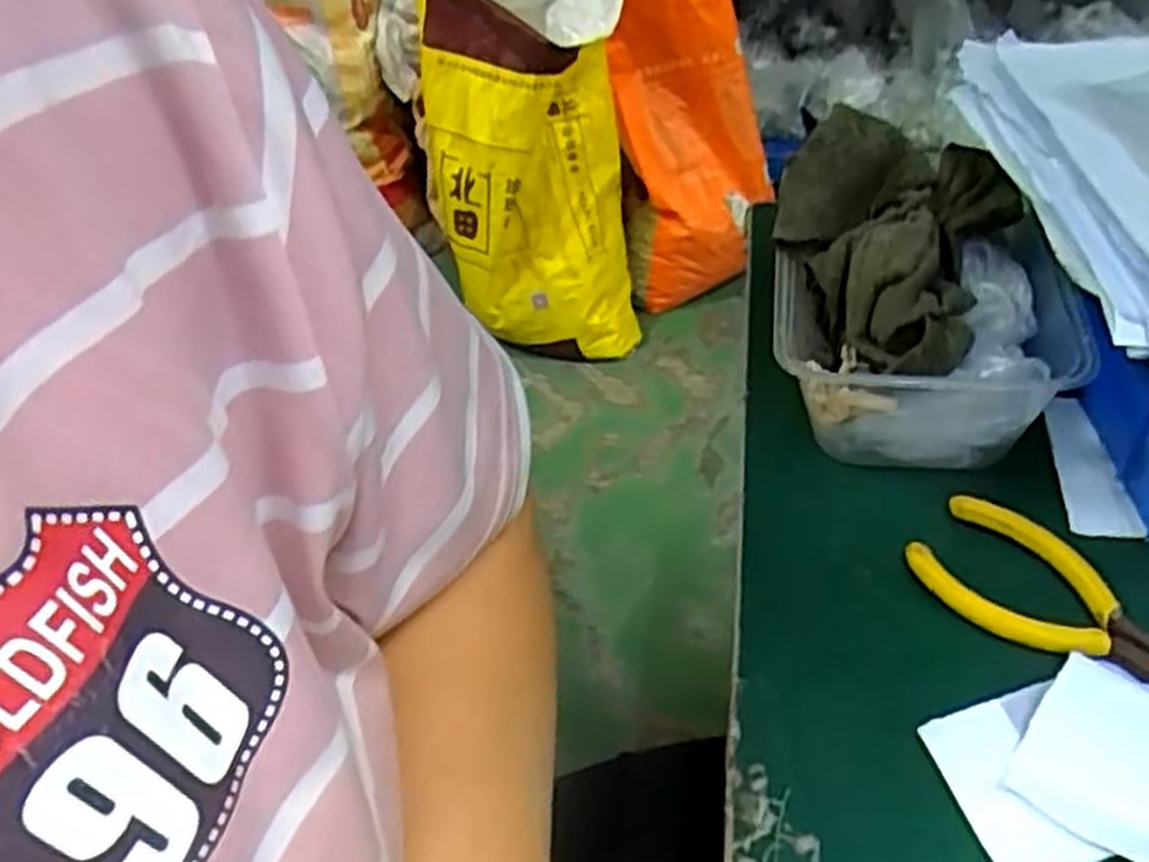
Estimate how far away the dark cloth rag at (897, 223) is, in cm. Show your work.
Edge pixels: (852, 108), (852, 371)
Physical span ≈ 10.6 cm
Span in pixels = 371 − 108 = 263 px
Focal length ≈ 930 px
Depth = focal length × physical span ÷ span in pixels = 930 × 10.6 ÷ 263 = 37.5 cm
